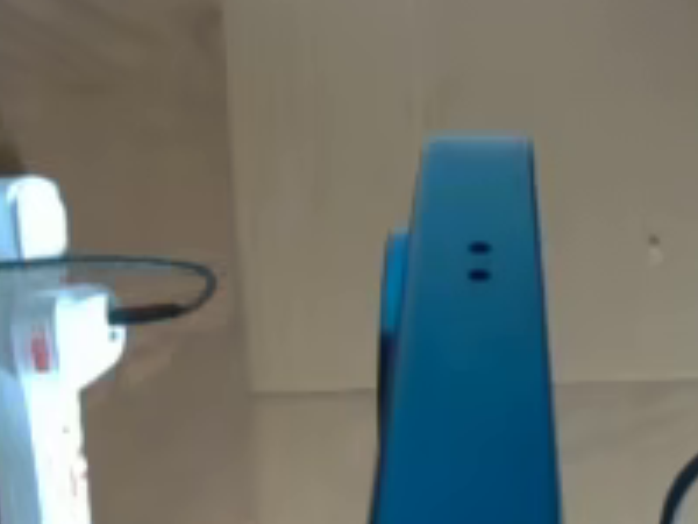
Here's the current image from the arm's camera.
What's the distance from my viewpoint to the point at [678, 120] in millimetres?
895 millimetres
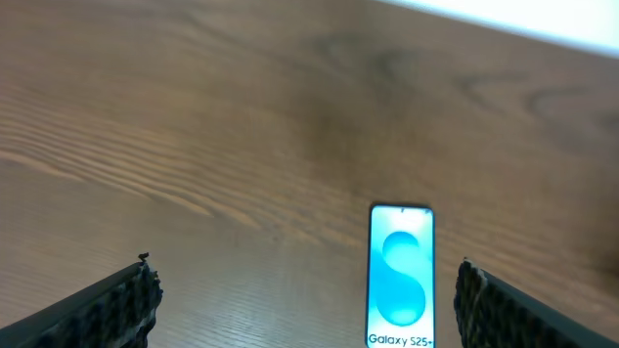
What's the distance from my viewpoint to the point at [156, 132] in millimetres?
391 millimetres
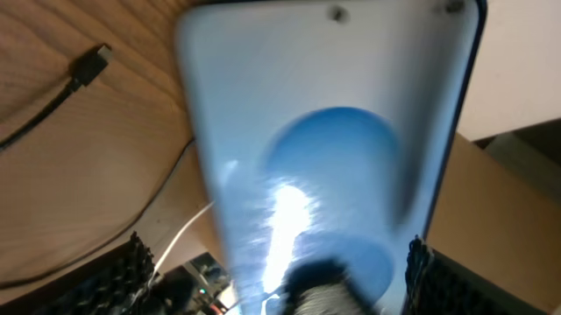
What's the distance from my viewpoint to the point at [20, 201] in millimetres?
226 millimetres
